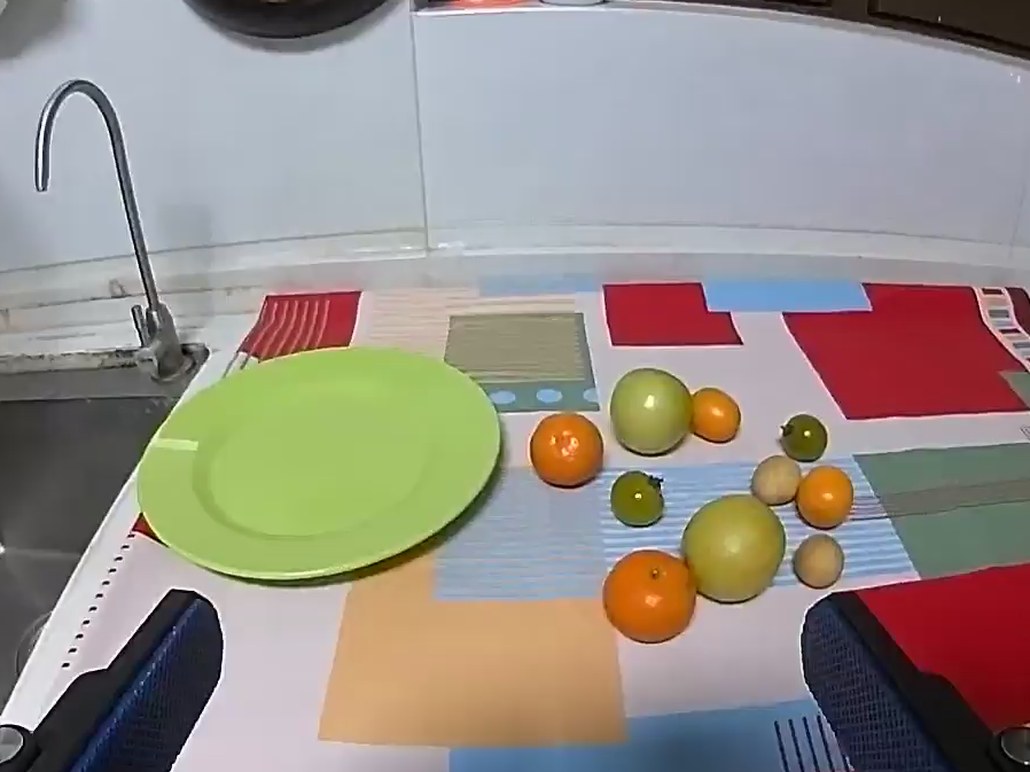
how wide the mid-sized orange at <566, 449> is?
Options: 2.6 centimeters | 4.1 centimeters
4.1 centimeters
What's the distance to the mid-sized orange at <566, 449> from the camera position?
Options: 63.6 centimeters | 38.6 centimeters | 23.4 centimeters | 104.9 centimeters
38.6 centimeters
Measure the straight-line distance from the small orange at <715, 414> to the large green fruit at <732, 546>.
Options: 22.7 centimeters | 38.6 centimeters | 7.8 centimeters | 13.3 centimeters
13.3 centimeters
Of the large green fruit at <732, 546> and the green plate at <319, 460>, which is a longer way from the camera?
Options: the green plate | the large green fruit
the green plate
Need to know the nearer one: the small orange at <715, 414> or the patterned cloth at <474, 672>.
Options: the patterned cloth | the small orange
the patterned cloth
